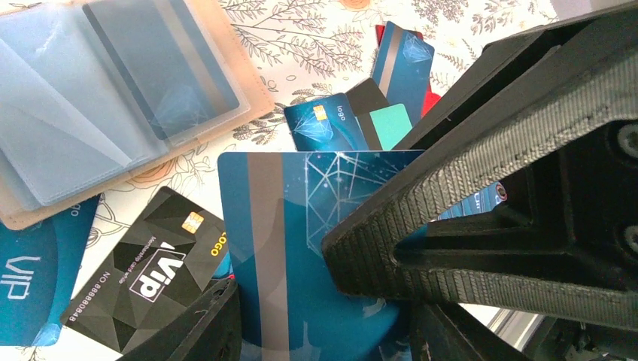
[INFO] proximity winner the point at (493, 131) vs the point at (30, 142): The point at (493, 131)
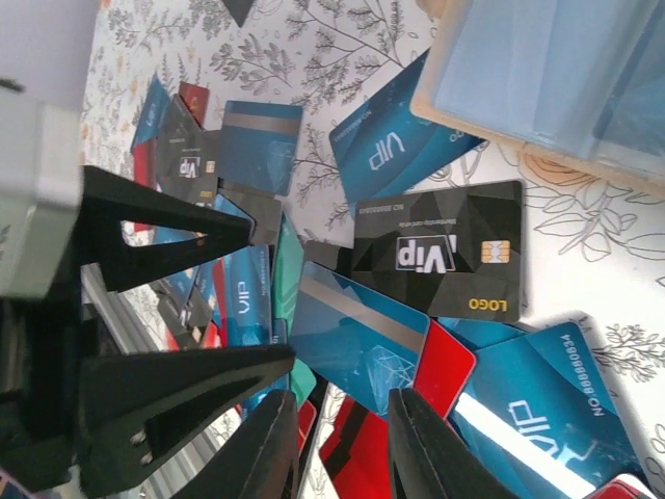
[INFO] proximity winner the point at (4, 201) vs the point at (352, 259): The point at (4, 201)
